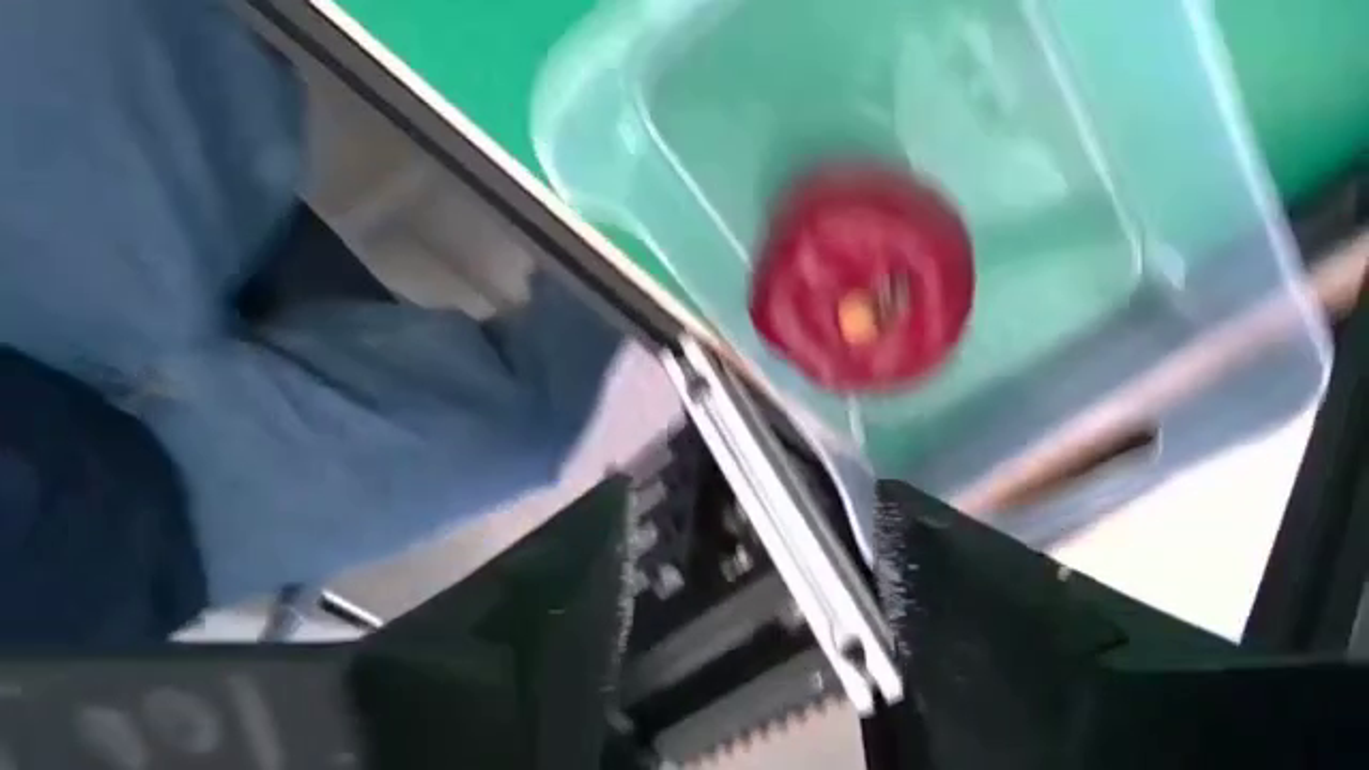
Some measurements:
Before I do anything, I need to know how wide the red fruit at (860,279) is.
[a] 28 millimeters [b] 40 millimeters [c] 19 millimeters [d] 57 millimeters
d
